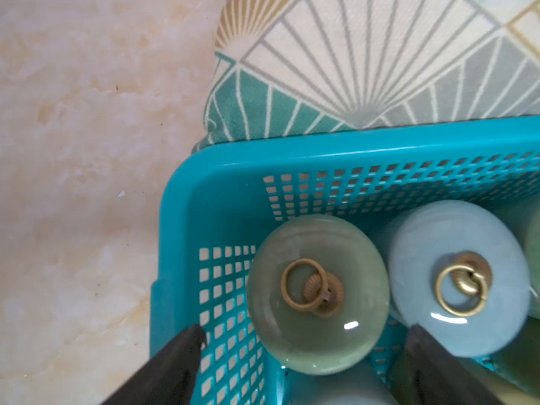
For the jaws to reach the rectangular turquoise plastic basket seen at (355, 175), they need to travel 1.3 inches to the right, 1.2 inches up and 3.2 inches forward.
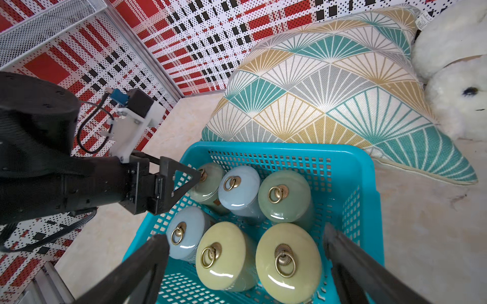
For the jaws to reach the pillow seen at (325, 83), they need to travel 4.9 inches to the right, 2.2 inches up and 8.6 inches forward.
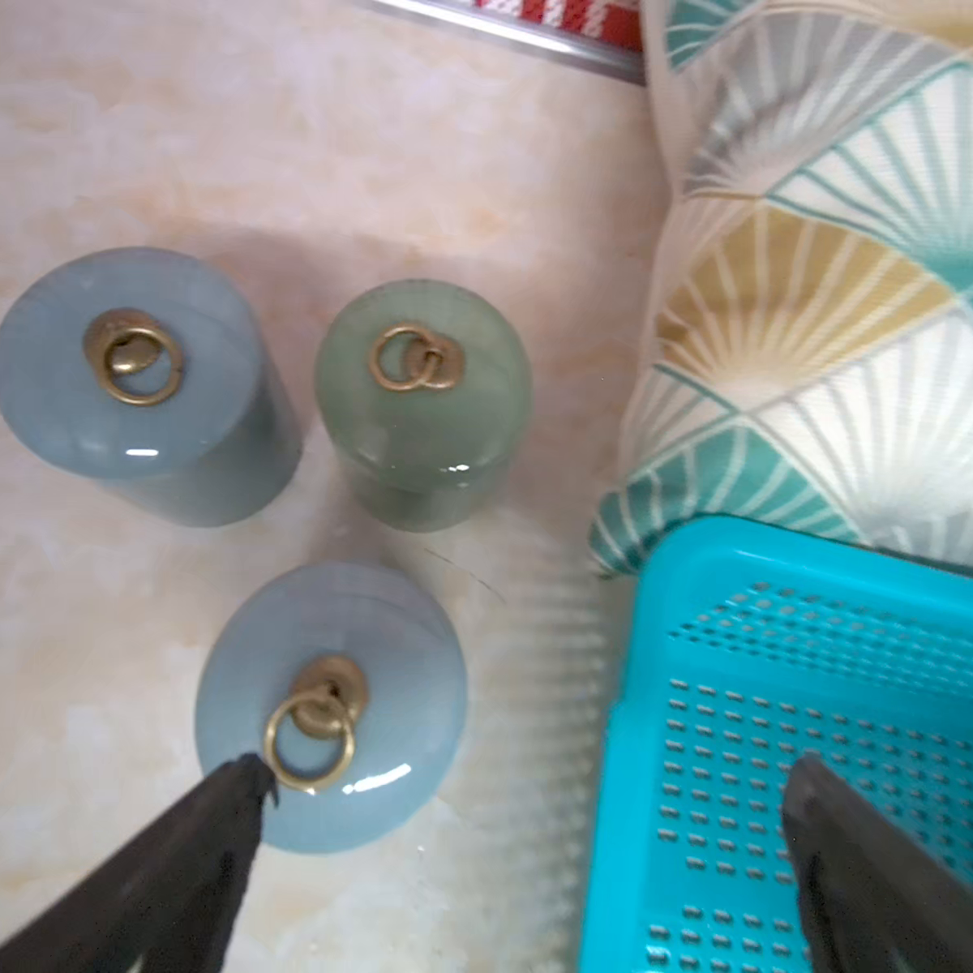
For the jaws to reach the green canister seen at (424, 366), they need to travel 1.2 inches to the left, 1.4 inches up and 4.9 inches forward.
